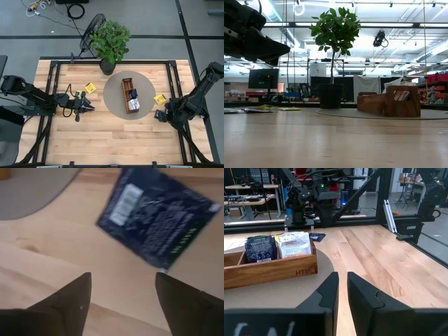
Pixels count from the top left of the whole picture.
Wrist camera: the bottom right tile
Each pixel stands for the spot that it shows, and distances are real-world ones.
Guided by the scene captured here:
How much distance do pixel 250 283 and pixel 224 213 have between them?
13.514ft

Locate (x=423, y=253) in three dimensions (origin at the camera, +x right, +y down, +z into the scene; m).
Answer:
(0.257, 0.004, 0.452)

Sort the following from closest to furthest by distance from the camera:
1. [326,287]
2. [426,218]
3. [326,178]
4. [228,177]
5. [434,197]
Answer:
[326,287], [326,178], [434,197], [426,218], [228,177]

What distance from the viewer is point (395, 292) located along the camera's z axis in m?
0.299

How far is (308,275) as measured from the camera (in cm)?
34.1

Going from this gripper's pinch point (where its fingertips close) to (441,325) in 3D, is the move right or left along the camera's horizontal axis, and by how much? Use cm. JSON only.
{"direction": "right", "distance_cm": 2.0}

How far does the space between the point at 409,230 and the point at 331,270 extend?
1.748 ft

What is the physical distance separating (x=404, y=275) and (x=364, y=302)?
0.317 metres

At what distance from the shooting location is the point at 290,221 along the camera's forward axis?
2.124 ft

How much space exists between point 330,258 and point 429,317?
381mm

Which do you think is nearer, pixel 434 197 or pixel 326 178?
pixel 326 178

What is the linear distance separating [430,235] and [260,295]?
3.207 m

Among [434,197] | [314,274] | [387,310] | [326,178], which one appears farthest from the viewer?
[434,197]

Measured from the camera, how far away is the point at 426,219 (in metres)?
0.741

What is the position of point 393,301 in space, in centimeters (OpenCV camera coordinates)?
(2.4, 2.1, 6.4)

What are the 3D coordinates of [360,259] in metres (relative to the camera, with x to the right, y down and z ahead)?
(0.065, 0.020, 0.414)

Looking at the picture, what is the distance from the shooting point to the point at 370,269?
0.372 metres

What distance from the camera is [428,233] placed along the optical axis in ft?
9.662

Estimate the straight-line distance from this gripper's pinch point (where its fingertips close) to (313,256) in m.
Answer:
0.225

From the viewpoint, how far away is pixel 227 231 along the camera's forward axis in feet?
1.890

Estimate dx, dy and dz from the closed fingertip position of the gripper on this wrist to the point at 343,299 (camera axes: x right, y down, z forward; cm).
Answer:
(0.9, 6.8, 16.9)

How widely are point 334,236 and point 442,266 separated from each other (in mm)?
333

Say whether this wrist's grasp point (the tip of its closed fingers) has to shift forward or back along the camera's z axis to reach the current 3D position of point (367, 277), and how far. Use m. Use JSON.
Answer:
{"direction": "forward", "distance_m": 0.231}

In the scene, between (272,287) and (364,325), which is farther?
(272,287)

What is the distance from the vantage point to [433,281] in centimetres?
33.3

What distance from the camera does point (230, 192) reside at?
3.315 m
